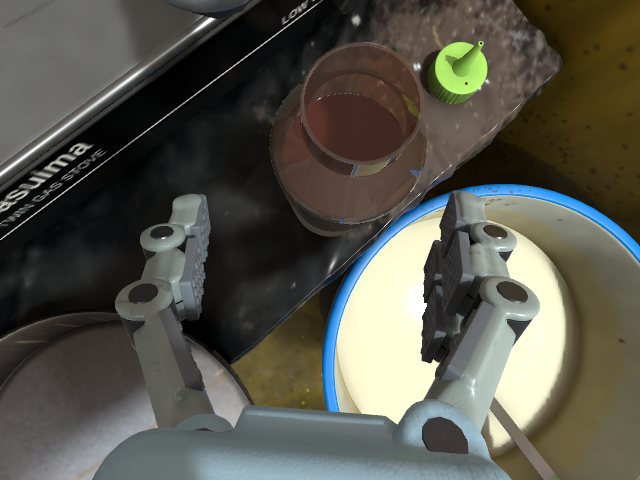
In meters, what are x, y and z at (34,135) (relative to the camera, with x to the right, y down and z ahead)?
(-0.136, -0.050, 0.153)

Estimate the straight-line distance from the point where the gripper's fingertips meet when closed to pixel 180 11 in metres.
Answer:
0.12

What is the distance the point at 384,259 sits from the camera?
1.223 feet

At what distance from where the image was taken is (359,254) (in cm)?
26.4

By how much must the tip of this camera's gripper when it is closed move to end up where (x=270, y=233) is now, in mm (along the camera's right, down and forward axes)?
(-41, 1, 113)

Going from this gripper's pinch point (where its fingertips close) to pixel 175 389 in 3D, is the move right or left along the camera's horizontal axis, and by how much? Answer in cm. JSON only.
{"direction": "left", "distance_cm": 3.4}

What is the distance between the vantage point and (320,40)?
0.865ft

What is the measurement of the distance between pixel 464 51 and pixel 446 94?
0.03 metres

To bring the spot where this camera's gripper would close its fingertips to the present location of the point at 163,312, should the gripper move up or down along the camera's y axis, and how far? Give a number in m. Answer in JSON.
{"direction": "down", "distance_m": 0.026}

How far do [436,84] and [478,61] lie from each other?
3.5 centimetres

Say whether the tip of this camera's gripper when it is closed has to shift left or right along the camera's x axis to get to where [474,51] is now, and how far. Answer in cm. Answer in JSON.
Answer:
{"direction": "right", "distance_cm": 10.6}

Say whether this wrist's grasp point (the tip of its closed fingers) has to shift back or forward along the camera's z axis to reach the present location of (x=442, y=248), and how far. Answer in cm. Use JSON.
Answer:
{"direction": "back", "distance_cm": 1.9}

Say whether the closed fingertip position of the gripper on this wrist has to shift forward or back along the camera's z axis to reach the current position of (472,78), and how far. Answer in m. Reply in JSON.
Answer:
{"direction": "forward", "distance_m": 0.102}

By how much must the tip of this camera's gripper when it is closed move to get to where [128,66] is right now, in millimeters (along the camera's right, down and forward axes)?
(-93, -77, 9)

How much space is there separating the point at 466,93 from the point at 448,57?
0.03 metres

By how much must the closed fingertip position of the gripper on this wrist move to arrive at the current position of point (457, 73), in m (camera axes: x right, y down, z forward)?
(0.103, -0.120, 0.100)

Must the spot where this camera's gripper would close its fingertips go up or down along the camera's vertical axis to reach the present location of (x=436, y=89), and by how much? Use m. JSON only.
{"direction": "up", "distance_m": 0.113}

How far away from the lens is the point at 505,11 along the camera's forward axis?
26.6 centimetres

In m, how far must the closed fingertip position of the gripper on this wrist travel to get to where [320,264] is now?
0.12

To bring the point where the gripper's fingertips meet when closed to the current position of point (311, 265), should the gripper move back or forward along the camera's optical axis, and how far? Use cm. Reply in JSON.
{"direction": "forward", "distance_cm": 11.3}
